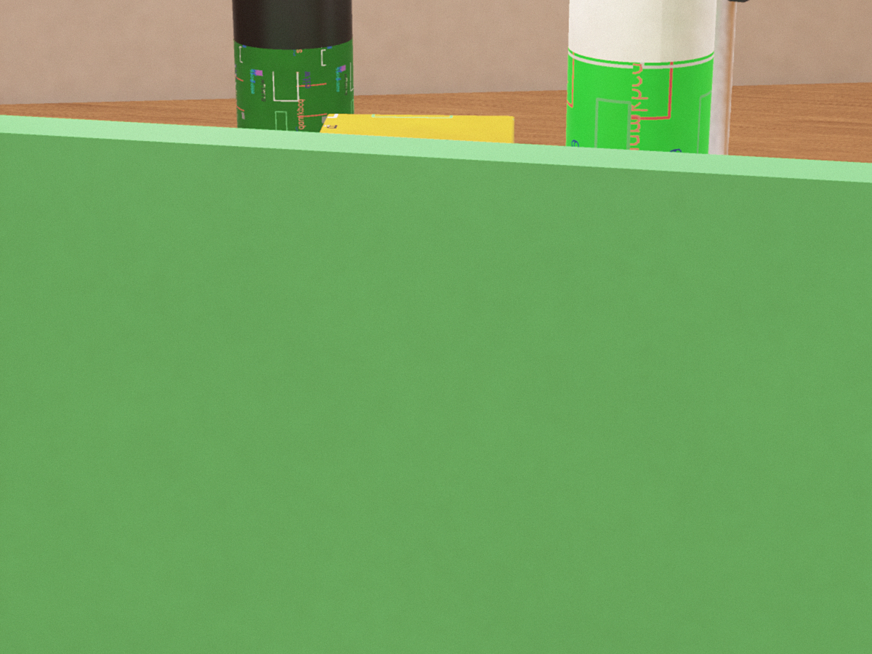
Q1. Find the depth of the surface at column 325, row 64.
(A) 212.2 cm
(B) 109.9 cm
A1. (B) 109.9 cm

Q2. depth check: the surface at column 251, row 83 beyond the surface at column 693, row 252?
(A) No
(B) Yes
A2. (B) Yes

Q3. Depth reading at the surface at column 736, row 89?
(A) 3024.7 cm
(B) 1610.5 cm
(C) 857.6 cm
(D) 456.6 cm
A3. (D) 456.6 cm

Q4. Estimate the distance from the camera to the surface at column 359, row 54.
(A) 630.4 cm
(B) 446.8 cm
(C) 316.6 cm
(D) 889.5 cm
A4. (B) 446.8 cm

